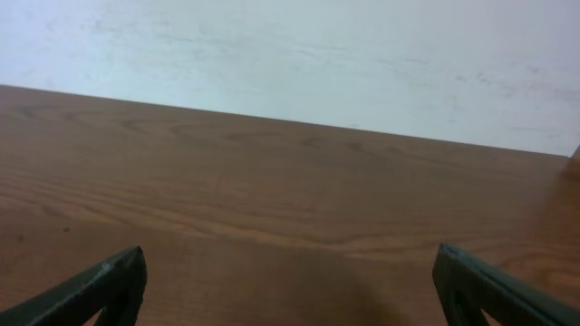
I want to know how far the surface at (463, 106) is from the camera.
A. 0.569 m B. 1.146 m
A
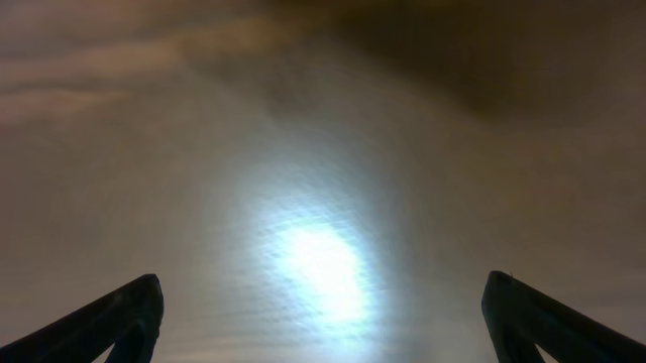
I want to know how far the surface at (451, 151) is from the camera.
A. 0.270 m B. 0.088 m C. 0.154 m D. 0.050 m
C
